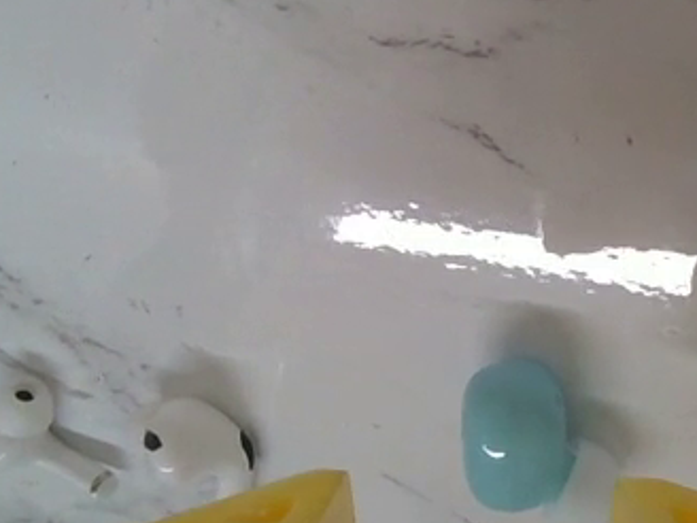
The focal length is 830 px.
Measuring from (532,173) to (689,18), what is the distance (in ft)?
0.092

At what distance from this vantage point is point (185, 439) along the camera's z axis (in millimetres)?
152

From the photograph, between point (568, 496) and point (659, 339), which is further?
point (568, 496)

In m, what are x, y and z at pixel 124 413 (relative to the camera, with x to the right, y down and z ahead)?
(-0.044, 0.030, 0.179)

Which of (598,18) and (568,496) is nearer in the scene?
(598,18)

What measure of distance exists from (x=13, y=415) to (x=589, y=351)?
12.5cm

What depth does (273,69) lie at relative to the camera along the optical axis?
0.116 m

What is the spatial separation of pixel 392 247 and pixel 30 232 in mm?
78

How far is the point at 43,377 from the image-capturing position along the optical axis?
188mm

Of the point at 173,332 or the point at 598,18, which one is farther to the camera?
the point at 173,332

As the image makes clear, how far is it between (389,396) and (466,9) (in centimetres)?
6.6

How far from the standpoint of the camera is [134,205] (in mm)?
146

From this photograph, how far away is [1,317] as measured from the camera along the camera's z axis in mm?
186

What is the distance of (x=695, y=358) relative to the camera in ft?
0.338

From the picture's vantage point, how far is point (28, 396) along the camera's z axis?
0.618ft

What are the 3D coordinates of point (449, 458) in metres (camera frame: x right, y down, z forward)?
(0.016, 0.032, 0.136)

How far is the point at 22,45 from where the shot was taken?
14.1 centimetres

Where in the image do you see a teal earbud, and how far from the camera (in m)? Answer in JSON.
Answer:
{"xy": [517, 434], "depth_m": 0.108}
